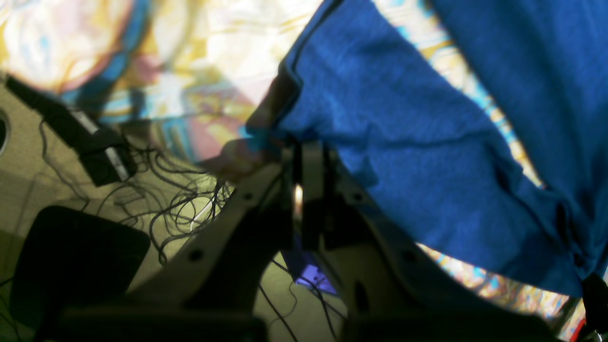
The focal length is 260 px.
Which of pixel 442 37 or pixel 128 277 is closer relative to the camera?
pixel 442 37

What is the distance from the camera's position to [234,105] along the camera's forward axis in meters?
0.12

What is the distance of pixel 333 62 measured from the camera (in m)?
0.12

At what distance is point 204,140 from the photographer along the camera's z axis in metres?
0.12

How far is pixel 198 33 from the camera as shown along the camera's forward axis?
0.11 metres

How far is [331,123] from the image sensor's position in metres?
0.13

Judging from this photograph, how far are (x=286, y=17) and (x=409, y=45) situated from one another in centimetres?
7.0

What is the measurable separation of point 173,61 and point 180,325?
0.340 ft

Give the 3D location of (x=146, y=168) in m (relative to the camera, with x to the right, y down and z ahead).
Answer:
(-0.446, -0.012, 0.708)

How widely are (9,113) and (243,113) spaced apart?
811mm

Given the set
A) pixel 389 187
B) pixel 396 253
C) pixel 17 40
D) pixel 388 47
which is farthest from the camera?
pixel 389 187

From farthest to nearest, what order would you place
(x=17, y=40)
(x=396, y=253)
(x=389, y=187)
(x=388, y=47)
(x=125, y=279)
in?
(x=125, y=279), (x=389, y=187), (x=388, y=47), (x=17, y=40), (x=396, y=253)

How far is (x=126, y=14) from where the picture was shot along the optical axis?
96mm

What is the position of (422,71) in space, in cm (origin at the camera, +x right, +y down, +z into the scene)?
(6.5, -5.8, 14.6)

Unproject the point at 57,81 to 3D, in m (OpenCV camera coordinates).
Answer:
(-0.094, -0.034, 0.095)

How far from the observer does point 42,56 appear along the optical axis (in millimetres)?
92

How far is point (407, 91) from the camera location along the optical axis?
146 millimetres

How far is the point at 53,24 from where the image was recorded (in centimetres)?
9.0

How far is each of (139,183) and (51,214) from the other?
8.08 inches

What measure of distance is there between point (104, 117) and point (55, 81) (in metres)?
0.02

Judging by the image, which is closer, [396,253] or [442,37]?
[396,253]

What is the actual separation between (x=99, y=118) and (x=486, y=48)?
0.21 metres
